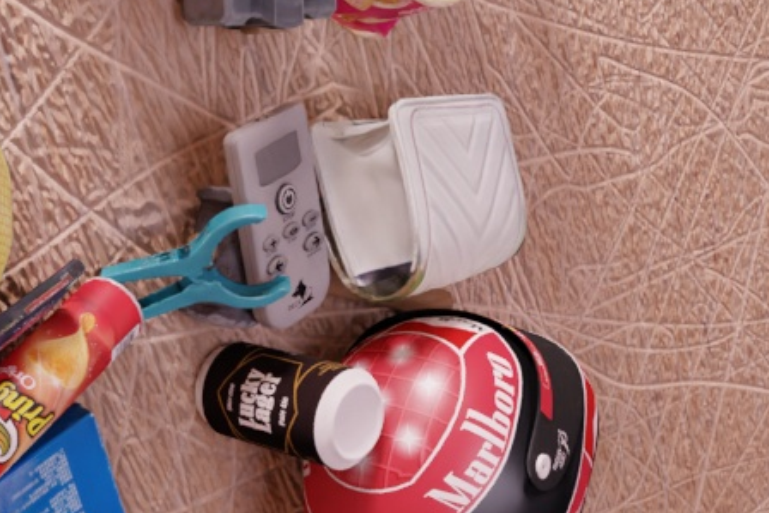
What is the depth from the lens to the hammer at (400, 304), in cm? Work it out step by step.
Edge pixels: (196, 196), (453, 303)
Physical size across the view ≈ 21.3 cm
Size in pixels = √((453 - 196)² + (303 - 196)²) = 278 px
Focal length ≈ 1580 px
Distance = focal length · physical size / size in pixels = 1580 · 21.3 / 278 = 121.1 cm
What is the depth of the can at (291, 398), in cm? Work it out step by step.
Edge pixels: (198, 376), (383, 428)
Physical size across the view ≈ 13.7 cm
Size in pixels = √((383 - 198)² + (428 - 376)²) = 192 px
Distance = focal length · physical size / size in pixels = 1580 · 13.7 / 192 = 112.7 cm
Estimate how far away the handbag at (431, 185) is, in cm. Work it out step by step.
Edge pixels: (324, 217), (519, 171)
Physical size across the view ≈ 15.1 cm
Size in pixels = √((519 - 324)² + (217 - 171)²) = 200 px
Distance = focal length · physical size / size in pixels = 1580 · 15.1 / 200 = 119.3 cm
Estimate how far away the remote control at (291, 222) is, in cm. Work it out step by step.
Edge pixels: (263, 116), (296, 323)
Physical size across the view ≈ 14.5 cm
Size in pixels = √((296 - 263)² + (323 - 116)²) = 210 px
Distance = focal length · physical size / size in pixels = 1580 · 14.5 / 210 = 109.1 cm
